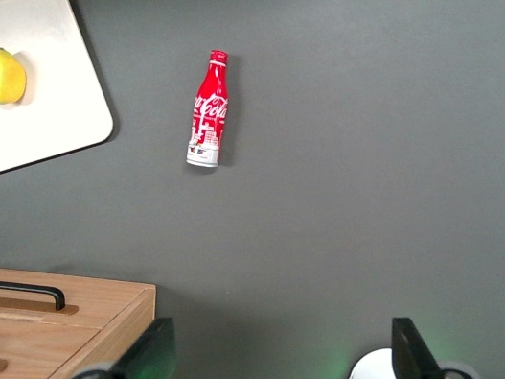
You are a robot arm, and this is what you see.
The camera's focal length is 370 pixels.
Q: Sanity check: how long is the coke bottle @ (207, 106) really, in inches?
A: 7.6 inches.
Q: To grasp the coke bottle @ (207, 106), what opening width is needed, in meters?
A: 0.052 meters.
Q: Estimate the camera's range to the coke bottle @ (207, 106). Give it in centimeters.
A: 59.9 centimeters.
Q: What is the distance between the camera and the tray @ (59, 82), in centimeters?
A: 62.7 centimeters.
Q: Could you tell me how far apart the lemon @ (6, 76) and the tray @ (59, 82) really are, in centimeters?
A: 7.2 centimeters.
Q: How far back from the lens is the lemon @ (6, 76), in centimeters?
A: 58.5 centimeters.
